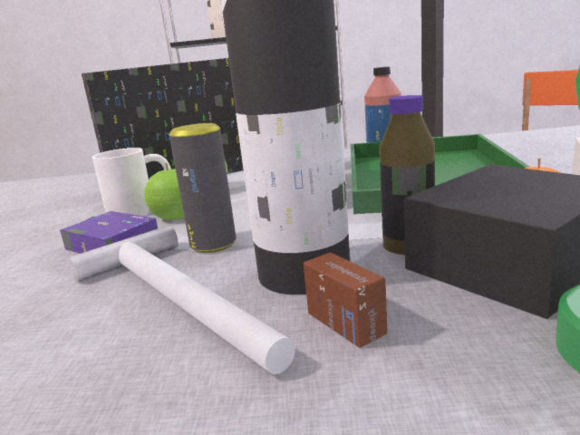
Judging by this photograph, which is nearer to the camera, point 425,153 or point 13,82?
point 425,153

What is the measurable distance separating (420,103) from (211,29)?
153.1 cm

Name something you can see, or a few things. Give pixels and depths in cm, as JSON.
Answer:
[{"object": "hammer", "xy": [188, 295], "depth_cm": 38.0}]

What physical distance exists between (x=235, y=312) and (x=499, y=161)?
53.3 cm

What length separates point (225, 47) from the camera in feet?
12.01

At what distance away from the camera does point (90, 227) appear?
1.829 ft

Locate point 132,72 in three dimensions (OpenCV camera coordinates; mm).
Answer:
(-246, -226, 741)

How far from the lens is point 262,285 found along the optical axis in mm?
432

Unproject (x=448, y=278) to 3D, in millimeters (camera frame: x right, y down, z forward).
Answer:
(133, 52, 398)

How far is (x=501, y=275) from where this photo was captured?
35.7cm

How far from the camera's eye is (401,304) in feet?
1.24

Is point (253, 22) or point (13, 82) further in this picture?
point (13, 82)

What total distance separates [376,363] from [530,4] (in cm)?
442.9

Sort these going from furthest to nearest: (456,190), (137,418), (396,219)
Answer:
(396,219) > (456,190) > (137,418)

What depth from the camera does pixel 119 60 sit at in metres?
3.59

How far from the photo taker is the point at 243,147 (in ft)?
1.28

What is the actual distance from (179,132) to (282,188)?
0.510 feet

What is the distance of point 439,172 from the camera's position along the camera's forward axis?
718mm
